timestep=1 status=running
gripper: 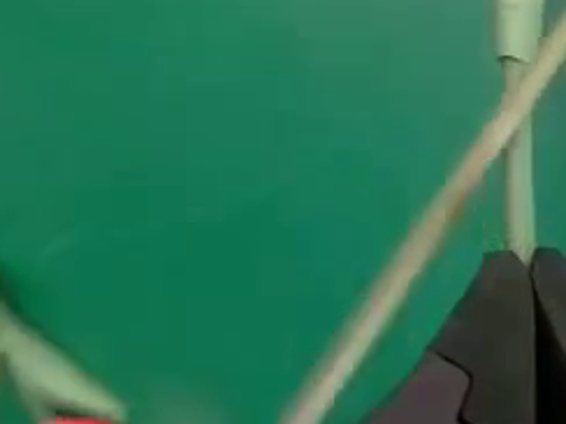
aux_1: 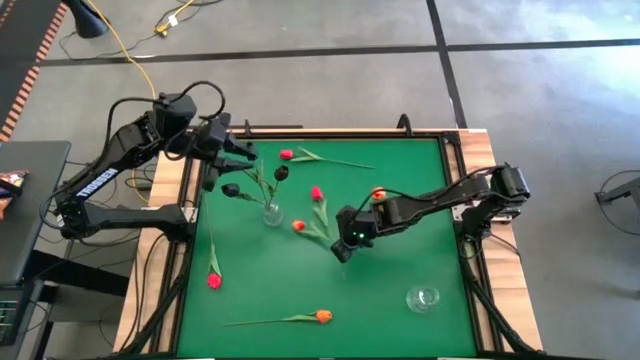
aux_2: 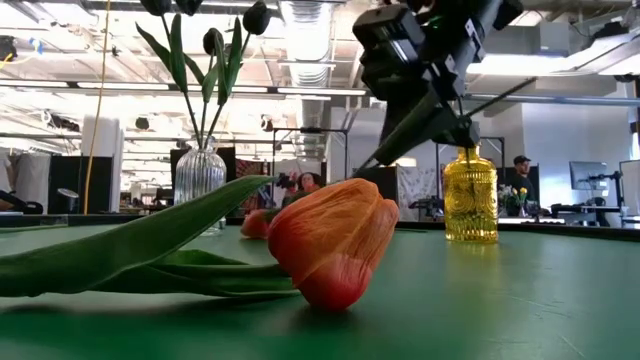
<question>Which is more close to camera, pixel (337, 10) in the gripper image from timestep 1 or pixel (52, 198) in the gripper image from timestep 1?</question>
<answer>pixel (337, 10) in the gripper image from timestep 1</answer>
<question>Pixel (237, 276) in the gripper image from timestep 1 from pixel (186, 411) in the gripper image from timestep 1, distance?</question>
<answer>approximately 51 mm</answer>
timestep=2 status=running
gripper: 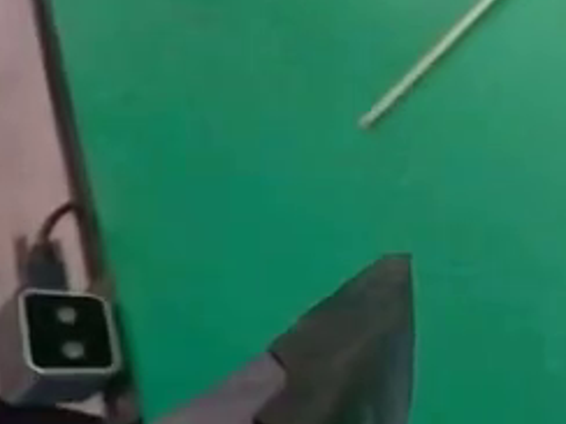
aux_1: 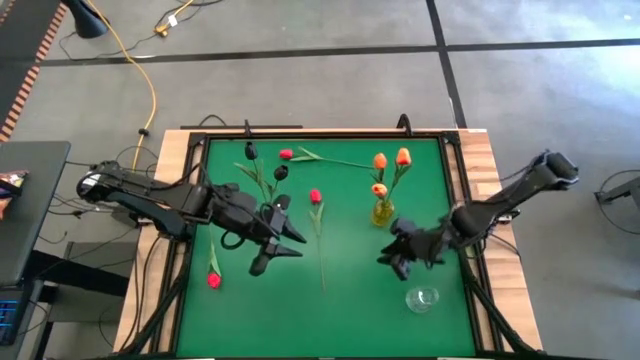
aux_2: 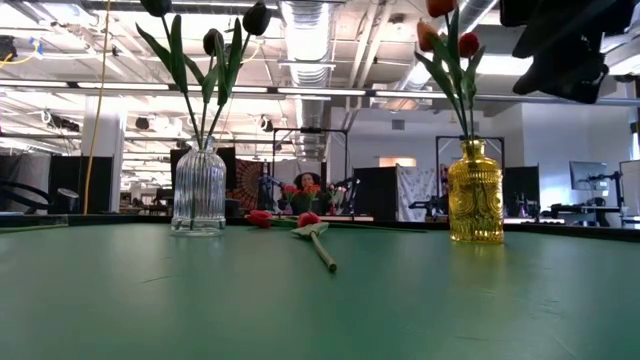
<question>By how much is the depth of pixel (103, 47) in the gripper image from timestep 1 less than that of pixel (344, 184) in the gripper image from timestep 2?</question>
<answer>57 mm</answer>
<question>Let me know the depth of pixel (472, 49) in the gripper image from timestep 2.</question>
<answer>approximately 294 mm</answer>
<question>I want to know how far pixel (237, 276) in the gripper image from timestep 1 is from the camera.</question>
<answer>approximately 244 mm</answer>
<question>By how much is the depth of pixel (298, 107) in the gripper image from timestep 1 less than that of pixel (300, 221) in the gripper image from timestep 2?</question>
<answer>116 mm</answer>
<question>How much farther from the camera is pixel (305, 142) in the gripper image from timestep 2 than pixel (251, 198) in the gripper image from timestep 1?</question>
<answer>109 mm</answer>
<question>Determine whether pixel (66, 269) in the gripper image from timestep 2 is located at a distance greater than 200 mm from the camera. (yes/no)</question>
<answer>yes</answer>
